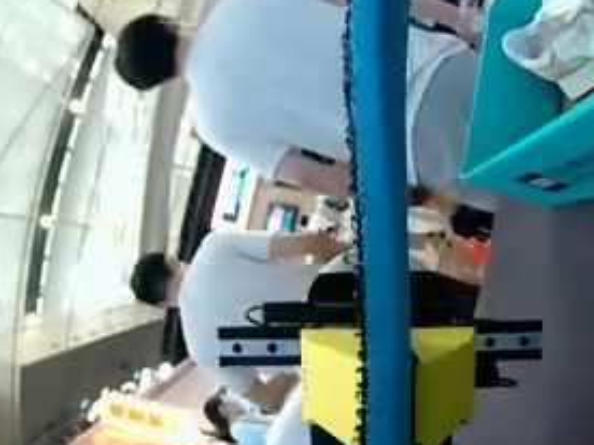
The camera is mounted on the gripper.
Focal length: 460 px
Operator: Estimate the real-world distance between the spot at (108, 413) and the spot at (89, 317). I need it in m.
Robot: 1.74 m.
Operator: From the camera, how far is the spot at (125, 181)? I need it in m.
Robot: 6.53 m.
Operator: Which is nearer to us in this shot, the spot at (108, 413) or the spot at (89, 317)?
Robot: The spot at (108, 413).
